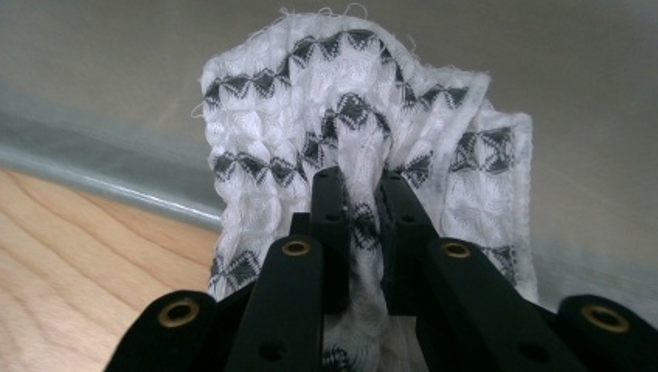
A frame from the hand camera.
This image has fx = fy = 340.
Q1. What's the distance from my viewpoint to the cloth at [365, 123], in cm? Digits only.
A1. 8.8

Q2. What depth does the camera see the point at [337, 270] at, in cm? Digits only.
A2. 7.6

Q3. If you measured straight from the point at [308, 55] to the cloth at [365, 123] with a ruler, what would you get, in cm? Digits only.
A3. 3.0

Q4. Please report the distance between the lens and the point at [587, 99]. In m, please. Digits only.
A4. 0.157

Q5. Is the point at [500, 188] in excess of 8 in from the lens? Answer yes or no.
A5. no

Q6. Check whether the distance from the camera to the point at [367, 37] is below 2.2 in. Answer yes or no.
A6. no

